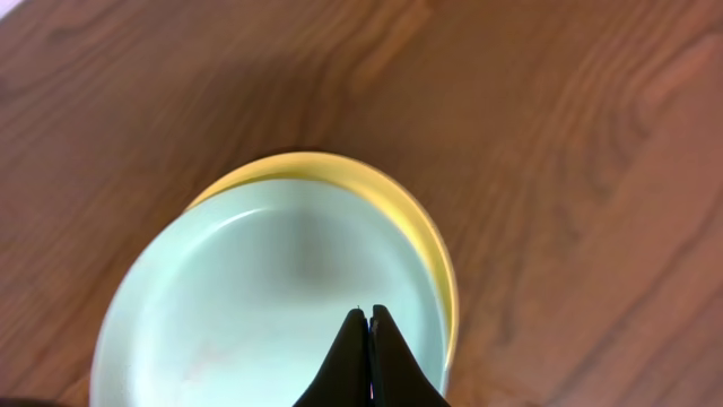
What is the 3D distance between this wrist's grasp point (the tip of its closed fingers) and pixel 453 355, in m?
0.14

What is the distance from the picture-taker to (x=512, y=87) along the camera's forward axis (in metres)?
0.26

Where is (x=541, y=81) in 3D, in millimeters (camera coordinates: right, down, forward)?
(132, -86, 261)

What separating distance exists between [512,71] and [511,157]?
6.9 cm

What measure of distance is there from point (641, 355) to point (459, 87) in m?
0.20

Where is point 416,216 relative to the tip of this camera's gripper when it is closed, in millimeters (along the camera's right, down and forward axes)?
(35, -26, 127)

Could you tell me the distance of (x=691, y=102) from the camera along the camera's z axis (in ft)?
0.80

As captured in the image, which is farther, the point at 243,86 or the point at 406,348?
the point at 243,86

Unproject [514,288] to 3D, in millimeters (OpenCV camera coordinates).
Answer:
(95, 53, 221)

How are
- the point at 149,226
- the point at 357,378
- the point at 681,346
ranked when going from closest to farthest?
the point at 357,378, the point at 681,346, the point at 149,226

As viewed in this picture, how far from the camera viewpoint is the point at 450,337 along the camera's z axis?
21.0cm

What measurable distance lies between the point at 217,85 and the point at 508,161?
23.4 centimetres

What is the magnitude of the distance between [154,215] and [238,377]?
0.14m

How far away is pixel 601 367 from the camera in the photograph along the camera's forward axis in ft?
0.66

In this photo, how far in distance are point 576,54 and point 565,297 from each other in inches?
6.87

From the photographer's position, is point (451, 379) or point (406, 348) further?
point (451, 379)

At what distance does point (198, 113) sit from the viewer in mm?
293

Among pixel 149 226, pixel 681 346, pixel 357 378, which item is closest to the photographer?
pixel 357 378

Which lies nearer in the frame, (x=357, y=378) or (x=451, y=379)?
(x=357, y=378)

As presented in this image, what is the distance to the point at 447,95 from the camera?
268 millimetres

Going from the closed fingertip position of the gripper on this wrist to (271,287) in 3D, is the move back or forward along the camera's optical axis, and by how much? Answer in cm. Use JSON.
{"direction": "forward", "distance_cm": 11.2}

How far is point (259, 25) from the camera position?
314mm

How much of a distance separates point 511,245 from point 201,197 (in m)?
0.21

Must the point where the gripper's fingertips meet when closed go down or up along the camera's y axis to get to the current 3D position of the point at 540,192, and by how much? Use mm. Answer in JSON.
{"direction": "up", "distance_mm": 41}

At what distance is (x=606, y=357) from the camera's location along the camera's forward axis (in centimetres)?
20.4

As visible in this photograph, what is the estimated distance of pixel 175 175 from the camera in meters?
0.28

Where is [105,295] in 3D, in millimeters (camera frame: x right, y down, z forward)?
(-177, 66, 255)
